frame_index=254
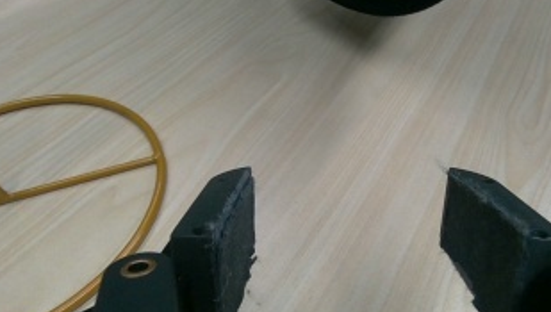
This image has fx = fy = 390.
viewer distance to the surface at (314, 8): 33 cm
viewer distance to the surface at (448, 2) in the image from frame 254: 32 cm
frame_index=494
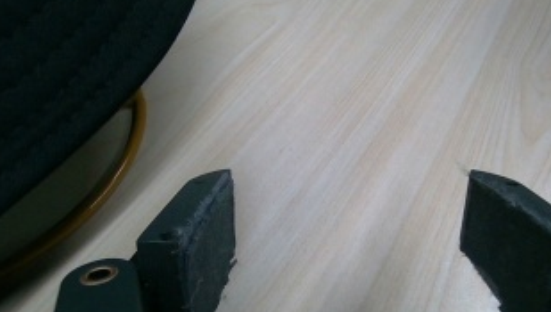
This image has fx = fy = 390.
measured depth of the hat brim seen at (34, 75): 10 cm
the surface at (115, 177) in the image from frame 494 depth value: 17 cm
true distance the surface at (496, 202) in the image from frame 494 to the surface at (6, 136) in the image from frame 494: 11 cm
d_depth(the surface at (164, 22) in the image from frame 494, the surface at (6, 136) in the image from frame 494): 3 cm
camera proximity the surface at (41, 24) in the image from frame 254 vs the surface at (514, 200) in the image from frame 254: the surface at (514, 200) in the image from frame 254
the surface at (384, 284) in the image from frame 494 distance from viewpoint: 14 cm
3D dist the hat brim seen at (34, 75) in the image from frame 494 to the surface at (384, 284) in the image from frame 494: 13 cm
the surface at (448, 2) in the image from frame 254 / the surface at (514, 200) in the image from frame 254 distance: 30 cm
